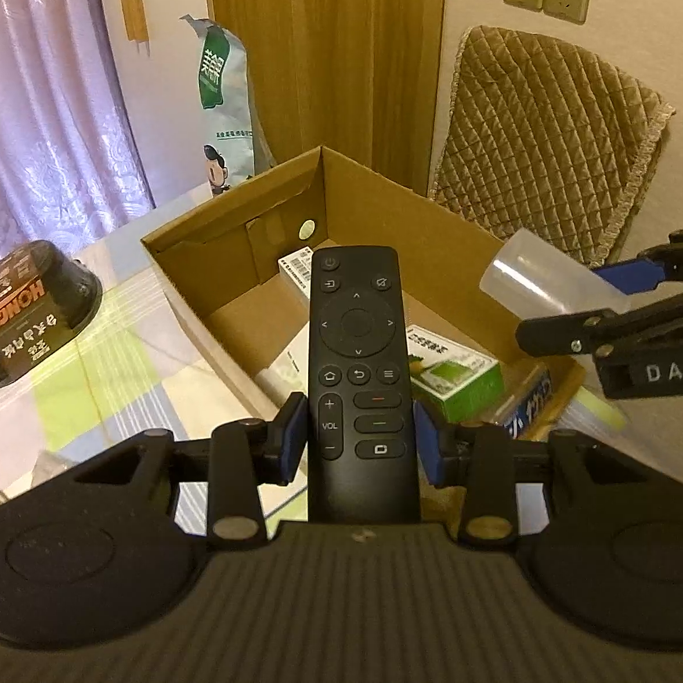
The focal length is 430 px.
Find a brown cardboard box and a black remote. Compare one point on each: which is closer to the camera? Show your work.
Brown cardboard box: pixel (216, 254), depth ≈ 40.3 cm
Black remote: pixel (361, 437), depth ≈ 14.1 cm
Comparison: 14.1 < 40.3
Closer: black remote
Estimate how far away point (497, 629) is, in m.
0.04
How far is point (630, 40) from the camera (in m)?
0.51
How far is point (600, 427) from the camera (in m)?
0.35
